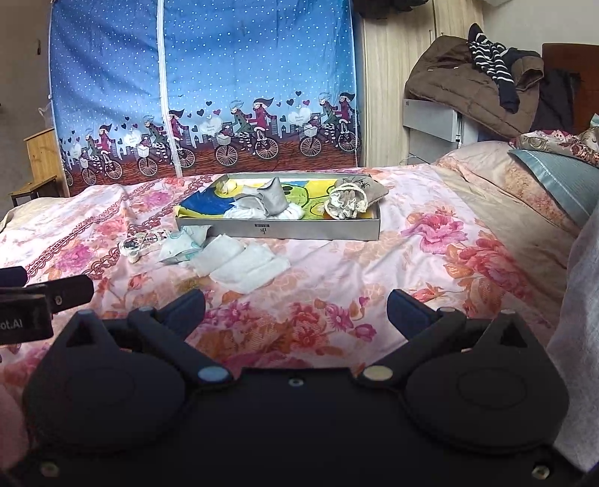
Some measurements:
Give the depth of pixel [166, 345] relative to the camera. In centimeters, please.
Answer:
About 6.8 centimetres
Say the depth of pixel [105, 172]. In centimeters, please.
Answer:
About 109.3 centimetres
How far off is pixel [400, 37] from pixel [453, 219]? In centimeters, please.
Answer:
About 96.1 centimetres
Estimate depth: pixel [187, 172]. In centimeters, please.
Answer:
About 115.0 centimetres
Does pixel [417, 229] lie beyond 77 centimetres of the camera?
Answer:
No
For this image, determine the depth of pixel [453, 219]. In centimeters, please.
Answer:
About 44.0 centimetres
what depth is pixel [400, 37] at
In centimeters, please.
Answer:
About 91.1 centimetres
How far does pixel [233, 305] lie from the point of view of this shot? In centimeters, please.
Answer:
About 30.0 centimetres
